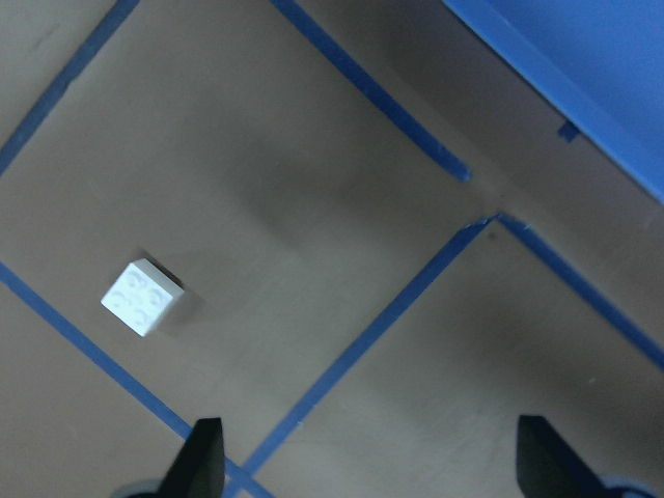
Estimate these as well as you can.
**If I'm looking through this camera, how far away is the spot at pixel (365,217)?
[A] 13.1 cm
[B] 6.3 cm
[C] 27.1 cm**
C

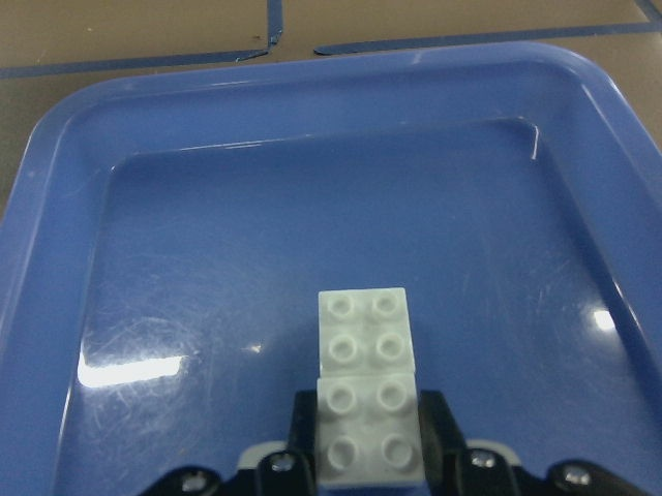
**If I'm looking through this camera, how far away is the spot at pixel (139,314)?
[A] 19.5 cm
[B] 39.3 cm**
A

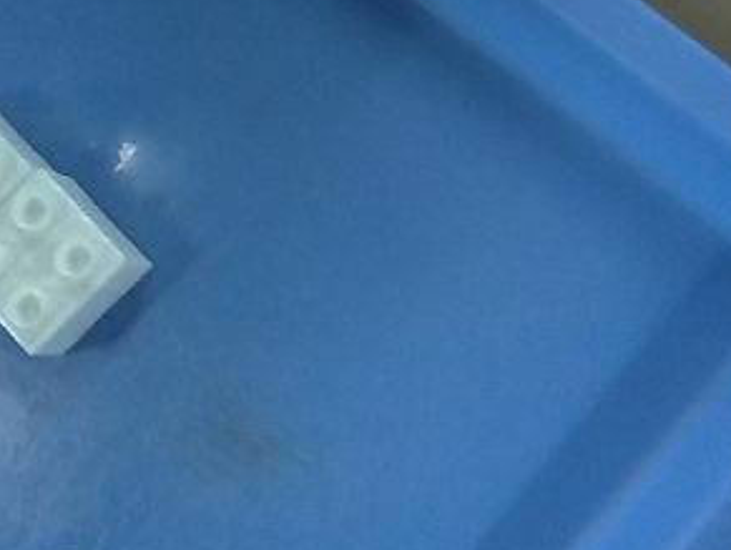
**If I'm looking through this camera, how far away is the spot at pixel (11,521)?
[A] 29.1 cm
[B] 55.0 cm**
A

